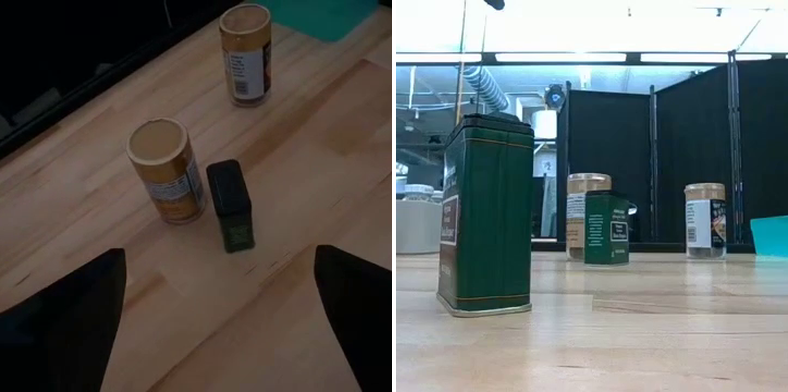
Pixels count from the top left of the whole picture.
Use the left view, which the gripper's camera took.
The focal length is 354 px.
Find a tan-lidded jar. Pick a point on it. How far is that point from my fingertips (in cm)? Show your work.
Where the fingertips would meet: at (222, 260), depth ~ 11.0 cm
Tan-lidded jar: at (164, 169), depth ~ 31.4 cm
Forward = object depth - fingertip depth = 31.4 - 11.0 = 20.4 cm
Right of the fingertips ~ -3.2 cm
Down from the fingertips ~ -4.5 cm
Straight-line distance = sqrt(forward**2 + right**2 + down**2) = sqrt(20.4**2 + (-3.2)**2 + (-4.5)**2) = 21.1 cm
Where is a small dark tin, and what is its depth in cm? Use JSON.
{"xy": [232, 205], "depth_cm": 30.4}
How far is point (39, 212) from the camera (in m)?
0.451
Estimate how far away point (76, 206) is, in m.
0.444
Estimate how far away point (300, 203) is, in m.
0.384
